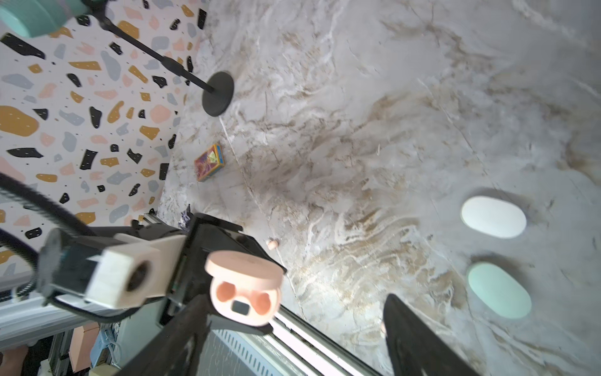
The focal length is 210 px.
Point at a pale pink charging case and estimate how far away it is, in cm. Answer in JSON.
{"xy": [247, 277], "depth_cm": 14.4}
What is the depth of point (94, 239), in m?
0.136
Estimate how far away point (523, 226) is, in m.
0.238
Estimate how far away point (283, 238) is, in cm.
42.4
